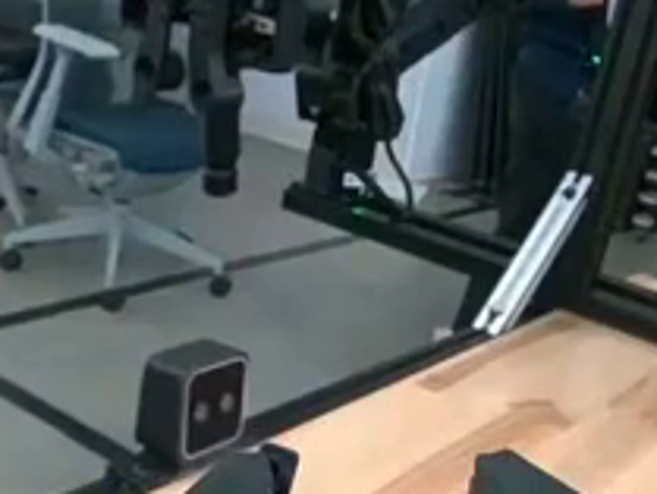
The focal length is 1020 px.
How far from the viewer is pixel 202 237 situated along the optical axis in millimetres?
3522

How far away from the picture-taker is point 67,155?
3123 mm

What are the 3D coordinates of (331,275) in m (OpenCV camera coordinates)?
(0.008, 0.098, 3.403)

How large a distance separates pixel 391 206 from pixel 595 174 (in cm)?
21.5

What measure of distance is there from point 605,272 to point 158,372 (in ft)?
1.675

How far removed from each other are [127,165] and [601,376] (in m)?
2.475

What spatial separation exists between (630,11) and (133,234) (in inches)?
98.87

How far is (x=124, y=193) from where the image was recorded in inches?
129.84

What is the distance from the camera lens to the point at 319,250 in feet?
11.979

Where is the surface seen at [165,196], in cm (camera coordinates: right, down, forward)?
(-59.6, -17.8, 372.8)

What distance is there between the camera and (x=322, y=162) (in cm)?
93.9

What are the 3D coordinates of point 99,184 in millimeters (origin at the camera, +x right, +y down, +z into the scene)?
(-712, -191, 3174)

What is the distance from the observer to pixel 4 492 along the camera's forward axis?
1.883 meters

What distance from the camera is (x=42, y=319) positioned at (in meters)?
2.689

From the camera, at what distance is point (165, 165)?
118.37 inches

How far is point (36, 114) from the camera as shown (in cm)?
301.4
